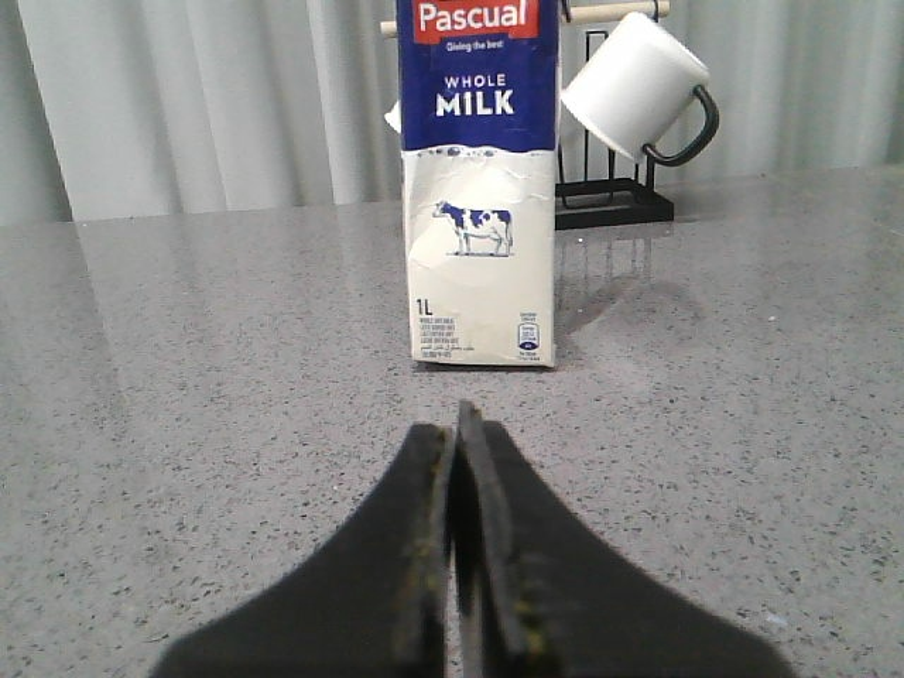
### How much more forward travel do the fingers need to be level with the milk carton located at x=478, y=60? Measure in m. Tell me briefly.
Still 0.23 metres.

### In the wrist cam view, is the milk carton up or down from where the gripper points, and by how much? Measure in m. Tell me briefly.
Should be 0.07 metres up.

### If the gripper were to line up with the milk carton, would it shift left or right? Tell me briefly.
Right for the milk carton.

